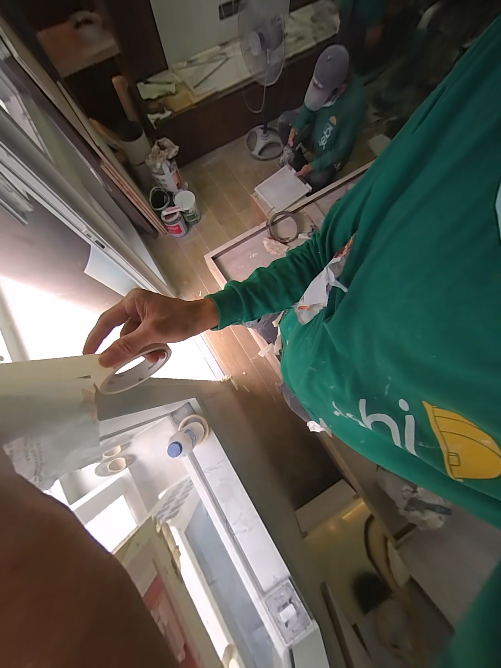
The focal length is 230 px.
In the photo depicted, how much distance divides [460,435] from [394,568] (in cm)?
149.9

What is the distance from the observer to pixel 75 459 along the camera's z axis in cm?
24.1

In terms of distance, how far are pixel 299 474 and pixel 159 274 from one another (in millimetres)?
1884

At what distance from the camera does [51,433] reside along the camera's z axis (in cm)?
21.7

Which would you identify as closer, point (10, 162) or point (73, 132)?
point (10, 162)

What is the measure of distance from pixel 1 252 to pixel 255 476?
1823 mm

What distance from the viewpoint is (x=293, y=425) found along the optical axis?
69.92 inches

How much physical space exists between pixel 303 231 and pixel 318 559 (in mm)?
1941

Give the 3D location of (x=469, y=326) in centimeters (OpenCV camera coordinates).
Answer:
(16.3, -0.6, 17.0)

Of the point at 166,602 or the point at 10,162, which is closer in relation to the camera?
the point at 166,602

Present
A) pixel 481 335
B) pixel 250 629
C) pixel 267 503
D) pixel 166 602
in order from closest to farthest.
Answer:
pixel 481 335 < pixel 166 602 < pixel 250 629 < pixel 267 503

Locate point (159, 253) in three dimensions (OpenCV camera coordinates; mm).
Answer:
(-811, -712, 2032)

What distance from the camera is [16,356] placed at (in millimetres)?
2048

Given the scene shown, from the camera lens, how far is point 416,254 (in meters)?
0.199

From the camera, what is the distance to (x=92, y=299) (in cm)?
168.1

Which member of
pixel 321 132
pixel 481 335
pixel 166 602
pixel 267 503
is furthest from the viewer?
pixel 321 132

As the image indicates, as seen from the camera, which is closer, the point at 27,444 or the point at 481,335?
the point at 481,335

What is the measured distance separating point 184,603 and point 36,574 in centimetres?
41.5

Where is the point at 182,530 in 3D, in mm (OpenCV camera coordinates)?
(-243, 699, 815)

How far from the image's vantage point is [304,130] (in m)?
1.793

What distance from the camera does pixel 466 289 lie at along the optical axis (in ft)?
0.561

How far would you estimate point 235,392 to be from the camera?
181.8 cm

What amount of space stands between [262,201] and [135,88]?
1339 millimetres
